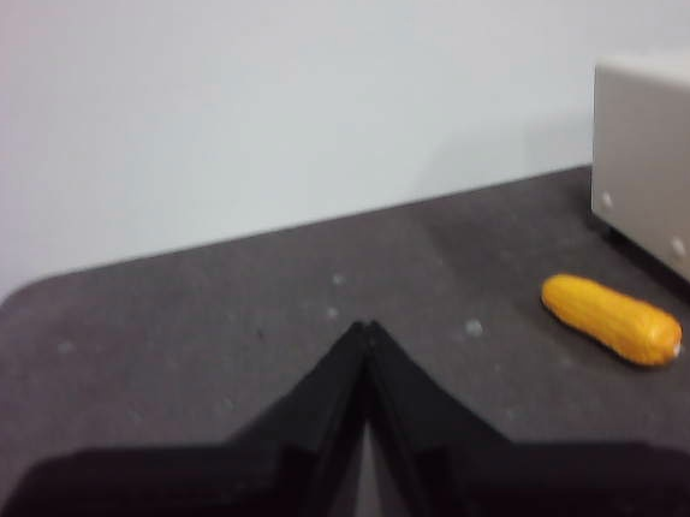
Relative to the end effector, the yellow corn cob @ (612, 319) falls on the right.
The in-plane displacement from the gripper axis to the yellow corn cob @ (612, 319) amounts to 20 centimetres right and 15 centimetres down.
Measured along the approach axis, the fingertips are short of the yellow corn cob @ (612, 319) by 28 centimetres.
